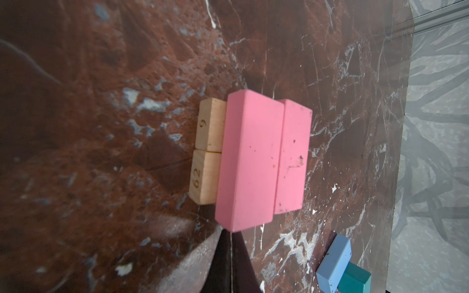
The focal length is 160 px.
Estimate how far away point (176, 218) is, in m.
0.09
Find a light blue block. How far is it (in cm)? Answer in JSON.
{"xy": [331, 269], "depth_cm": 18.6}
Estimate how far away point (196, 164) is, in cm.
8.6
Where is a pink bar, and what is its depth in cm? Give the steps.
Pixel: (254, 113)
Endpoints: (242, 229), (257, 93)
Span in the image = √((257 − 242)² + (229 − 93)²) = 137 px
Actual span ≈ 6.0 cm
Distance = focal length × actual span ÷ span in the image = 160 × 6.0 ÷ 137 = 7.0 cm
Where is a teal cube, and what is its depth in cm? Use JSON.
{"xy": [355, 281], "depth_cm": 21.7}
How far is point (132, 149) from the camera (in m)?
0.07
